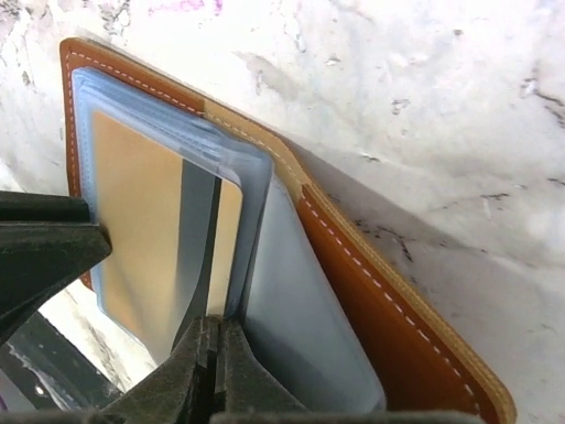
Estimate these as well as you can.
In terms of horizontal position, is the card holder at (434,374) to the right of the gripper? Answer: Yes
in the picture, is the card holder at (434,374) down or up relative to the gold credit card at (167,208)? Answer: Down
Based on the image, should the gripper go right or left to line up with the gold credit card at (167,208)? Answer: Left
